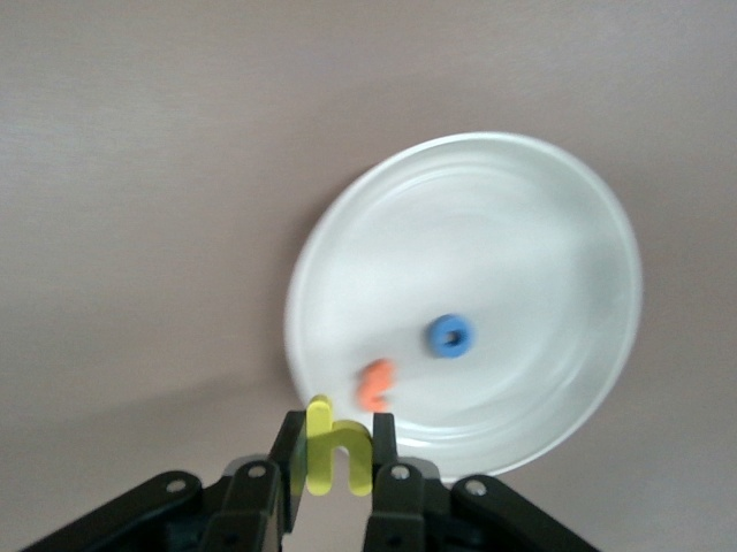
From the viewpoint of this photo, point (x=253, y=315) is 24.7 centimetres away.
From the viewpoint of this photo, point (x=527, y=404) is 27.9 centimetres away.
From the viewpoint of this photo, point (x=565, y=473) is 30.6 centimetres away.
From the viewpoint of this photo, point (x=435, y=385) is 27.0 centimetres away.
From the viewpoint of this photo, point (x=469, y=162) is 23.4 centimetres away.
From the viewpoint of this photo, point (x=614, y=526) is 32.3 centimetres away.
